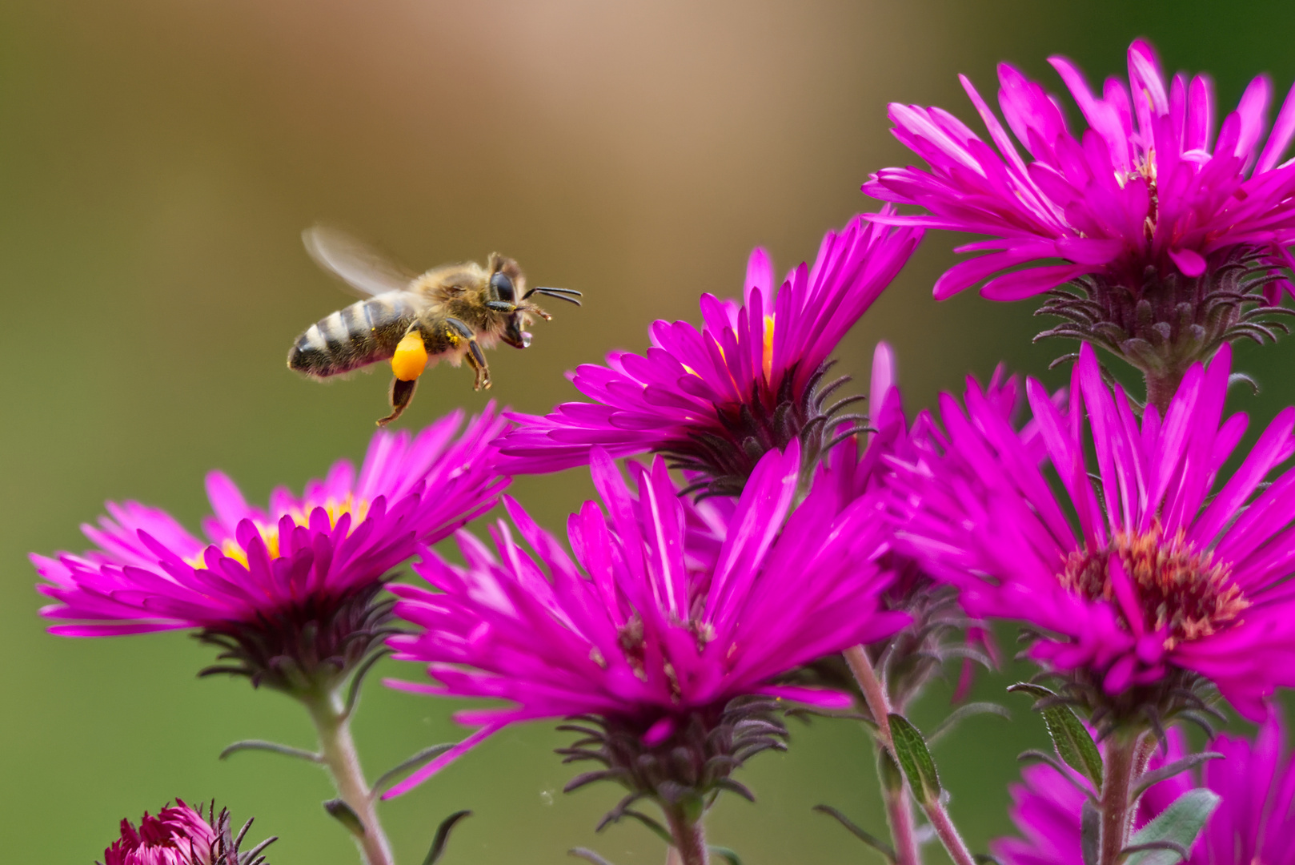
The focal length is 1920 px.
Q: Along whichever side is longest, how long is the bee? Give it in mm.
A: 15 millimeters
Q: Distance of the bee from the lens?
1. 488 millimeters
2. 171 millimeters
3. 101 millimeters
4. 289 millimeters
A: 3
